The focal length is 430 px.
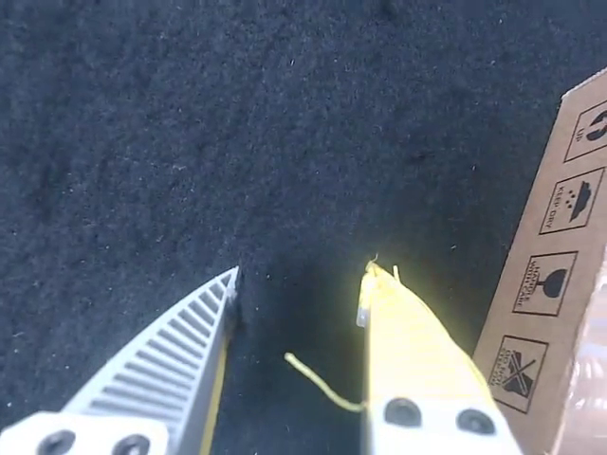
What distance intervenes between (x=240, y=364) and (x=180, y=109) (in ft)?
0.334

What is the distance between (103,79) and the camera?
0.562 feet

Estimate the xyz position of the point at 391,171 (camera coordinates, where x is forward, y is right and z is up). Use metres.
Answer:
(0.180, 0.041, 0.021)

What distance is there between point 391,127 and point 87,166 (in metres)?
0.122

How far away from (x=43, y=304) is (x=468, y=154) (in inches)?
6.96

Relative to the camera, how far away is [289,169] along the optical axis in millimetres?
175

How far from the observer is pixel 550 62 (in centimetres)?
19.8

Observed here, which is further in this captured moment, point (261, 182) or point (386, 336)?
point (261, 182)

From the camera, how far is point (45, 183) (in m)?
0.162

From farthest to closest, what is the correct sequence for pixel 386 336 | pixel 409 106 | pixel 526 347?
pixel 409 106, pixel 526 347, pixel 386 336

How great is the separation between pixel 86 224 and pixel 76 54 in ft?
0.224

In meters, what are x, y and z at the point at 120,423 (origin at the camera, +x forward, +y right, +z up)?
(0.073, -0.029, -0.034)

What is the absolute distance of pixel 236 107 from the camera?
0.579ft

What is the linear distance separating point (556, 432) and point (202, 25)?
18.8 centimetres

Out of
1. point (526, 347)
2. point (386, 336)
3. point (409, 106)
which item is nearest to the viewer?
point (386, 336)

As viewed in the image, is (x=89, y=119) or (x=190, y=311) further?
(x=89, y=119)

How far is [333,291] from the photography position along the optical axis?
16.9 cm

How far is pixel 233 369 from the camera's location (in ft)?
0.524

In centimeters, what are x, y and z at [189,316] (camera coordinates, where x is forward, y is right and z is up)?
(10.9, -2.6, -2.4)

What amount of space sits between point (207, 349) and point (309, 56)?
0.134m

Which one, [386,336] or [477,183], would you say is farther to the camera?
[477,183]

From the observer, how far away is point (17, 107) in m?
0.165

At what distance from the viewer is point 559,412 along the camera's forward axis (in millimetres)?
118
